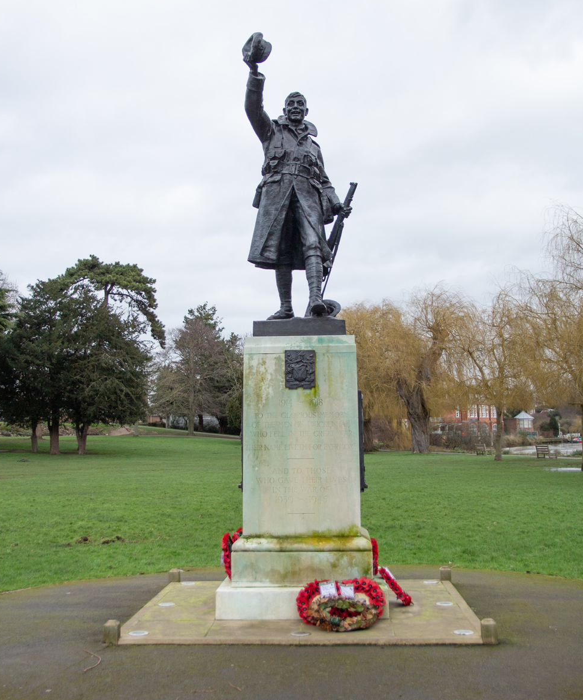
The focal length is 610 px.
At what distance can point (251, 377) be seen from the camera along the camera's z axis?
220 inches

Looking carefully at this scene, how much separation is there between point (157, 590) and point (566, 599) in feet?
14.3

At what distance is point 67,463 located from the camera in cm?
3110

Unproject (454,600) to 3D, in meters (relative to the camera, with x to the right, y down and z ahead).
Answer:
(1.51, 2.32, 5.63)

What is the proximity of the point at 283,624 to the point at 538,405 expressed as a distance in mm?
23637

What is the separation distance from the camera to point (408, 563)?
855cm

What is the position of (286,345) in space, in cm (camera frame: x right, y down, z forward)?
(-5, -4, 564)

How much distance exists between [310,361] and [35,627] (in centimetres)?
335

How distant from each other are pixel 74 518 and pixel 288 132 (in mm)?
9855

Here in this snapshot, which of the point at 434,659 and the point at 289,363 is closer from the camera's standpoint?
the point at 434,659

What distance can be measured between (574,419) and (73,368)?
59.8 m

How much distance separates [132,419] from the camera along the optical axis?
128 feet

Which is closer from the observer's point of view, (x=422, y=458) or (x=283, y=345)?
(x=283, y=345)

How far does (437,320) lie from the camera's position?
3551cm

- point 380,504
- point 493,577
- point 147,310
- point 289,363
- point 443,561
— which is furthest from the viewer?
point 147,310

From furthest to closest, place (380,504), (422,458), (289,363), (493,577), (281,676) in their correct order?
(422,458), (380,504), (493,577), (289,363), (281,676)

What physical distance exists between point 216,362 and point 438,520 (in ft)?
171

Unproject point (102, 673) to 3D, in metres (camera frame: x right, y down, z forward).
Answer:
(-1.28, 2.19, 4.11)

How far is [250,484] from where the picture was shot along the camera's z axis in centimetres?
544

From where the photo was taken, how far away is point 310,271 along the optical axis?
20.2 feet

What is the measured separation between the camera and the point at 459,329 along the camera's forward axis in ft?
107

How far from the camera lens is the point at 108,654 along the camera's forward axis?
447cm

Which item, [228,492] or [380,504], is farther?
[228,492]
